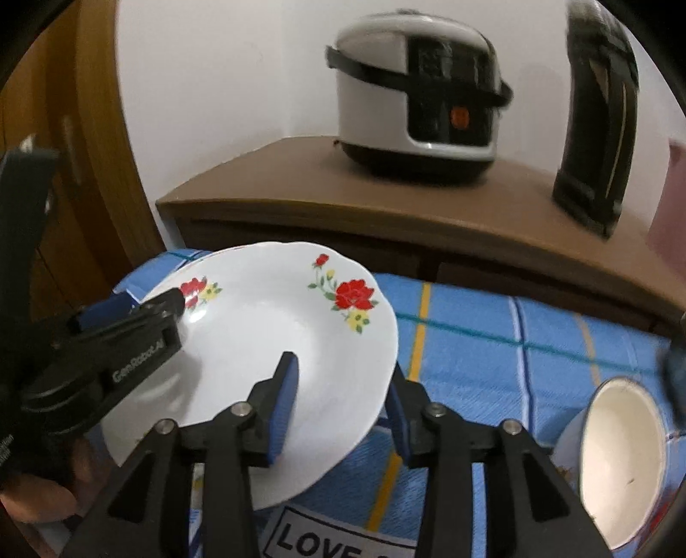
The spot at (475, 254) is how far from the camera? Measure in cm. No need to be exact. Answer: 20
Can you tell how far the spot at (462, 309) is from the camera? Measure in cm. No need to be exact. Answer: 18
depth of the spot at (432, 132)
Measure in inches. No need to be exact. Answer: 8
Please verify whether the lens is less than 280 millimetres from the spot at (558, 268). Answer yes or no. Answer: yes
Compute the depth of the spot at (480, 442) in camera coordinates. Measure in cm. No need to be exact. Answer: 6
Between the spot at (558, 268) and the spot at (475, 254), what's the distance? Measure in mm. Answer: 87
